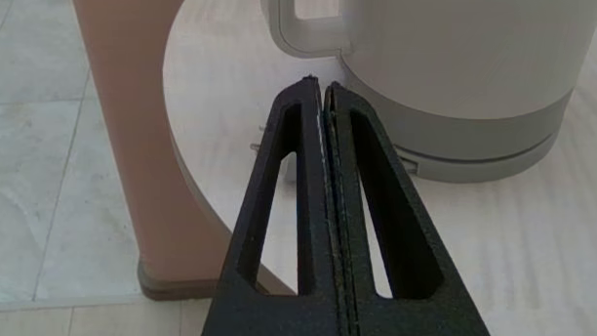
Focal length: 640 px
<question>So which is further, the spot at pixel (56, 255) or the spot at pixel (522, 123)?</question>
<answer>the spot at pixel (56, 255)</answer>
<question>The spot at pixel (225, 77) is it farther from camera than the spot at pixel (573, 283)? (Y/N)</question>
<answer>Y</answer>
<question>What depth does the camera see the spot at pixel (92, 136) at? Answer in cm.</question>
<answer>156 centimeters</answer>
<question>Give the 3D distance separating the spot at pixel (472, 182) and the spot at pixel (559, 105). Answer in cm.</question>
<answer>6 centimeters</answer>
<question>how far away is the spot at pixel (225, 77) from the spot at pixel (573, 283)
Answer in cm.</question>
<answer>25 centimeters</answer>
